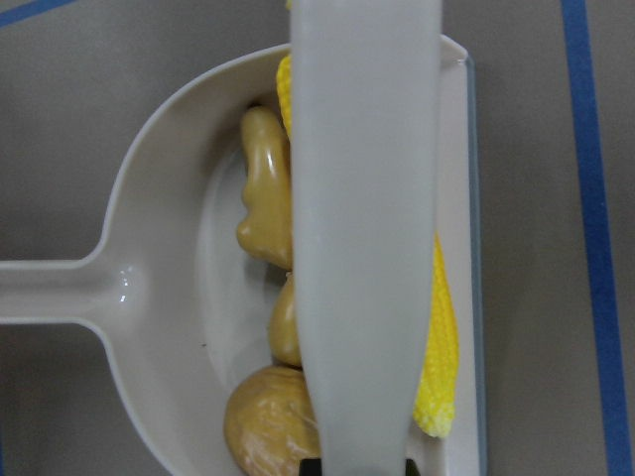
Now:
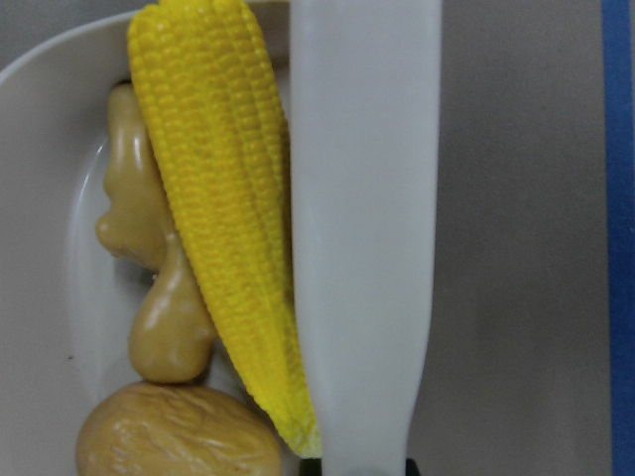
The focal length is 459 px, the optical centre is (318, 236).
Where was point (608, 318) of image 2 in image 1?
[587, 281]
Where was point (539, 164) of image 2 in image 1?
[518, 154]
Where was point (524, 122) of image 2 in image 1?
[503, 119]
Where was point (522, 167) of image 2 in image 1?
[504, 157]
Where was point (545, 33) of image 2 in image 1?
[516, 43]
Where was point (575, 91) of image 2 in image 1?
[545, 90]
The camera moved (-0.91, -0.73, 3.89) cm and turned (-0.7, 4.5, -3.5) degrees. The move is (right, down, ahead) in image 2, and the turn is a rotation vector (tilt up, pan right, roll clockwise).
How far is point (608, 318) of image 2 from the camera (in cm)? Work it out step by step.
In image 1: (587, 281)
Lens distortion: small
Corrected for the turn = (587, 281) rotated by (0.7, -4.5, 3.5) degrees = (537, 288)
Disparity in x = 537 - 608 = -71 px
Pixels from centre = 537 - 318 = 219 px
Depth = (focal length * move right - pixels from centre * move ahead) / disparity = (459 * (-0.91) - 219 * 3.89) / (-71) = (-417.69 - 851.91) / (-71) = -1269.6 / (-71) = 17.9 cm
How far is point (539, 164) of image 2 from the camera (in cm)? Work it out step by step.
In image 1: (518, 154)
Lens distortion: small
Corrected for the turn = (518, 154) rotated by (0.7, -4.5, 3.5) degrees = (481, 162)
Disparity in x = 481 - 539 = -58 px
Pixels from centre = 481 - 318 = 163 px
Depth = (focal length * move right - pixels from centre * move ahead) / disparity = (459 * (-0.91) - 163 * 3.89) / (-58) = (-417.69 - 634.07) / (-58) = -1051.76 / (-58) = 18.1 cm
